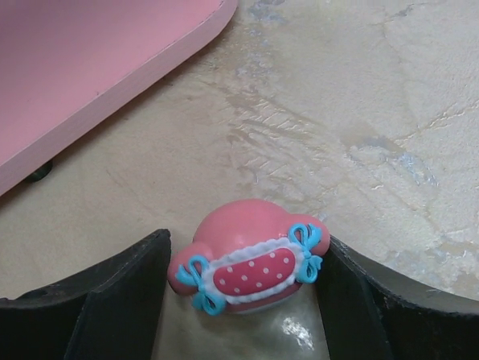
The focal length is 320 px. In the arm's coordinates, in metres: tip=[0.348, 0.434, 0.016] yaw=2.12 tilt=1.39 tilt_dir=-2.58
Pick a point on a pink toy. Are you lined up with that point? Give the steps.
Pink toy: at (253, 251)
Where the gripper would land if lowered straight down: (238, 236)
Gap right in the image ≈ 0.009 m
Gap up in the image ≈ -0.024 m
Image right, in the arm's axes = (cos(yaw), sin(yaw)) = (cos(2.12), sin(2.12)) = (-0.522, 0.853)
Image up, in the arm's axes = (-sin(yaw), cos(yaw)) = (-0.853, -0.522)
Move = gap right · image right + gap up · image up = 0.009 · (-0.522, 0.853) + (-0.024) · (-0.853, -0.522) = (0.016, 0.020) m
Goal = tip + move = (0.348, 0.434) + (0.016, 0.020) = (0.364, 0.454) m
Distance to move = √(0.016² + 0.020²) = 0.026 m
Lined up (within 0.02 m)? 0.026 ≥ 0.02, so no
